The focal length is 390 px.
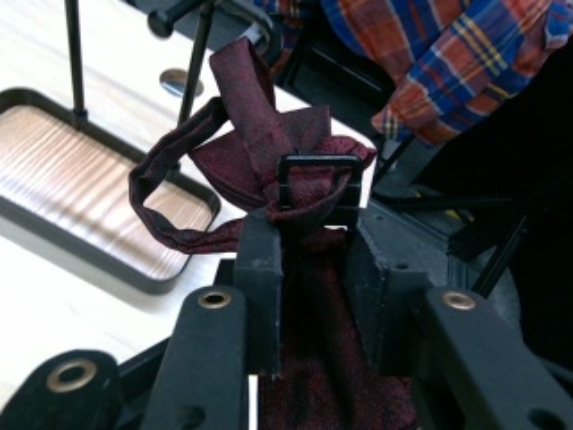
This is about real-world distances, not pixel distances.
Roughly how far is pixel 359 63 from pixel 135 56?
0.768 m

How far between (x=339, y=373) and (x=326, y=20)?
110.5 cm

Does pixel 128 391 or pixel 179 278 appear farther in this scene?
pixel 179 278

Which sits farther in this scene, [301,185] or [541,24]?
[541,24]

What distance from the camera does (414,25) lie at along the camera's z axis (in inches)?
34.52

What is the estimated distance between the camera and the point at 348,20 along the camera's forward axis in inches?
36.51

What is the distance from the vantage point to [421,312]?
72 mm

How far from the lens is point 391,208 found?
1.414 metres

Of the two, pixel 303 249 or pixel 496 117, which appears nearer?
pixel 303 249

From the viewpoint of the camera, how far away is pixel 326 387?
9.0cm

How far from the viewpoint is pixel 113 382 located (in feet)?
0.187

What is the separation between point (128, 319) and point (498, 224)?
1267 millimetres

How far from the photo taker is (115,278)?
0.291m

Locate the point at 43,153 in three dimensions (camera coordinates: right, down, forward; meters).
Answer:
(-0.199, -0.051, 0.314)

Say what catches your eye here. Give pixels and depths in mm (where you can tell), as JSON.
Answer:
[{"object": "bow tie", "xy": [267, 153]}, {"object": "tray", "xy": [34, 219], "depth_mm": 270}]

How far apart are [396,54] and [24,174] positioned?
0.873 m

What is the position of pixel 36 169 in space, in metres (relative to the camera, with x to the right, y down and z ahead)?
(-0.199, -0.036, 0.305)

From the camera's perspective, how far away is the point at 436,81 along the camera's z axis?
0.897m
